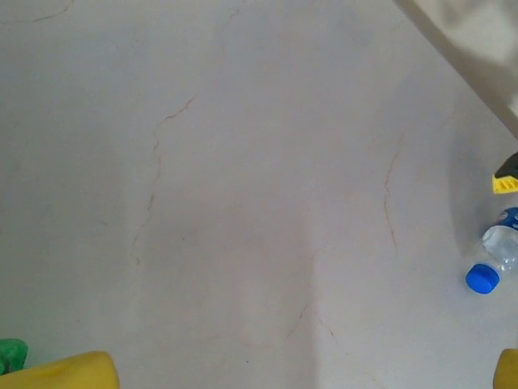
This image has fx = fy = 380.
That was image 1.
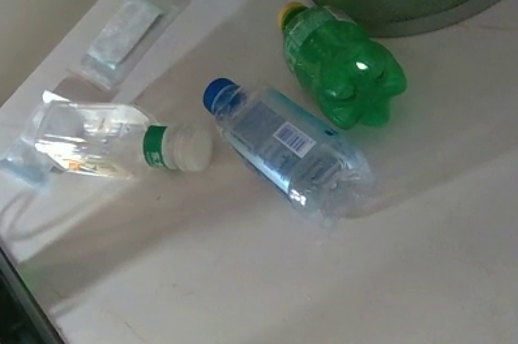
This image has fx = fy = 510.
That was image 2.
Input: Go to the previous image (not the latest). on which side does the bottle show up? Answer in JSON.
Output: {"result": "right"}
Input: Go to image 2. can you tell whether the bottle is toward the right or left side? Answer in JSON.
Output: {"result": "right"}
